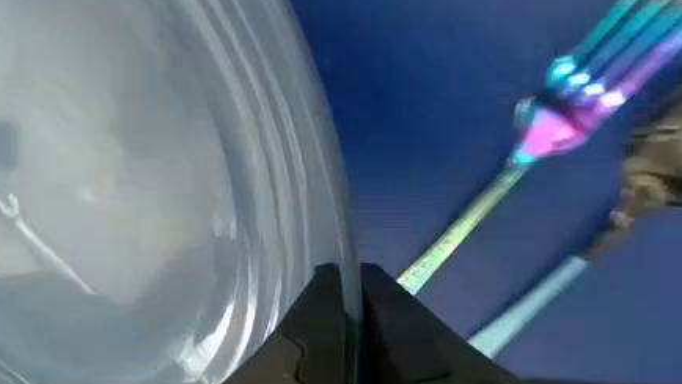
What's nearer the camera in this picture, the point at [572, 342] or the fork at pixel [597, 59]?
fork at pixel [597, 59]

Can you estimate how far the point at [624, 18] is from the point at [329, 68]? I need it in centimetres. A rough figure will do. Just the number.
11

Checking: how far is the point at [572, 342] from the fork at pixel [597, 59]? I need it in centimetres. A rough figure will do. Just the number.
11

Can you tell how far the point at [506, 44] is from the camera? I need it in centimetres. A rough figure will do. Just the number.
20

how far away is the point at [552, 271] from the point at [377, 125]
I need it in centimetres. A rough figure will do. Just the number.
9

